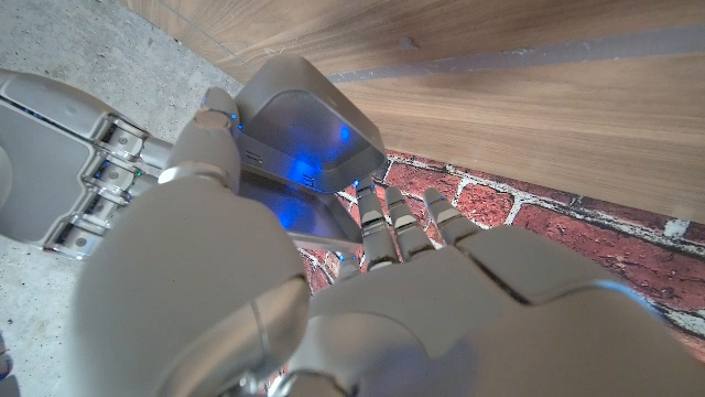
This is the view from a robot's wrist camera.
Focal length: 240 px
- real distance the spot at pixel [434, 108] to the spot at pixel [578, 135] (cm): 14.1
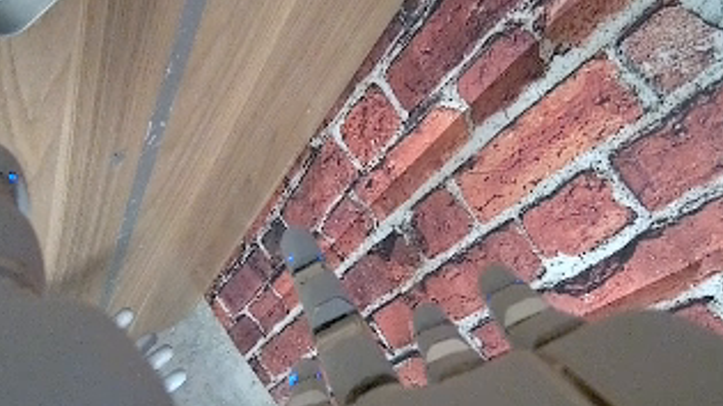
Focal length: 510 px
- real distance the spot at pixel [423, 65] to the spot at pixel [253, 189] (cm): 27.0
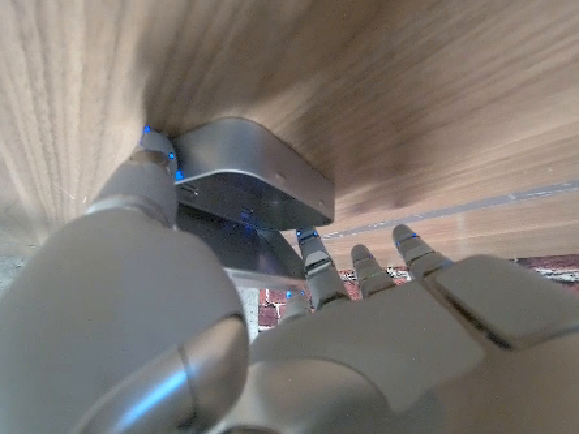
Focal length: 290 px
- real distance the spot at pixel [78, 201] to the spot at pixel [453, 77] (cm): 25.6
